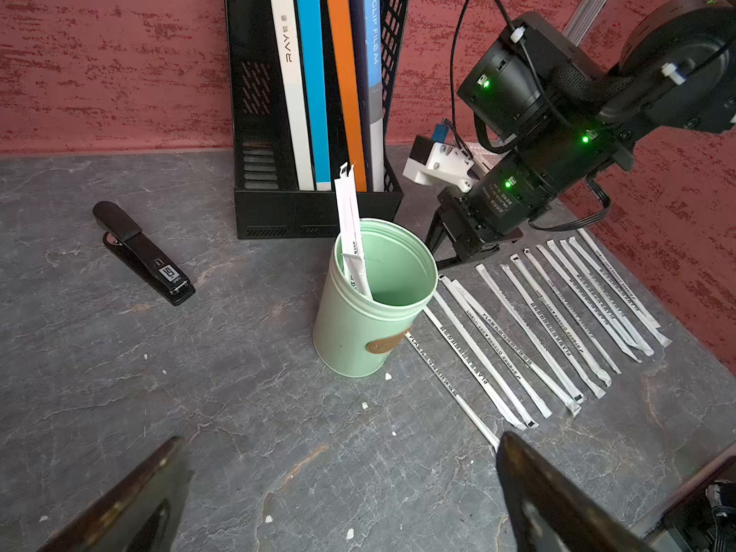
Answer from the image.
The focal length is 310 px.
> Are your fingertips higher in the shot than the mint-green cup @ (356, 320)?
no
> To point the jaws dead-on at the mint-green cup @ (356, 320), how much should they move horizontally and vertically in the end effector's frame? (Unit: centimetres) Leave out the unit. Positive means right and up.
(1.4, -8.4)
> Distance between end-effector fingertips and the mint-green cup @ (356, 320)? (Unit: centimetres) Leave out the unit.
20.2
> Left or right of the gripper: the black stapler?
left
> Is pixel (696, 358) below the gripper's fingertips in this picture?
no
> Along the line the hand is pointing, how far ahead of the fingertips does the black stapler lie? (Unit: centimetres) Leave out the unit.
29.3
